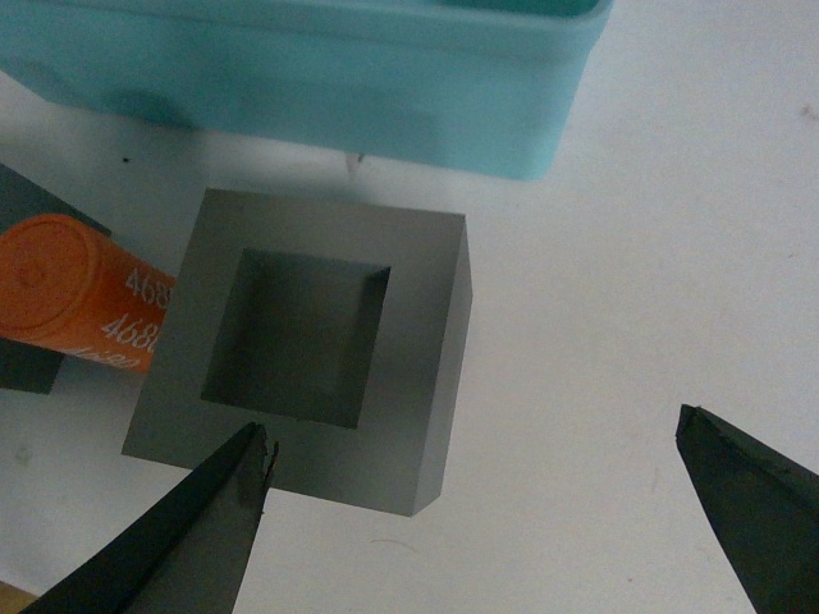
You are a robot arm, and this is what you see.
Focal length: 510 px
> If you extend the line from the cylinder at [77, 301] through the square-hole block at [429, 320] beyond the square-hole block at [429, 320], does it keep heading right or left horizontally? Answer in JSON.
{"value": "right"}
> In a copy of this image mirrored left-to-right, is the square-hole block at [429, 320] to the left or right of the cylinder at [77, 301]? Answer in JSON.
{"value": "left"}
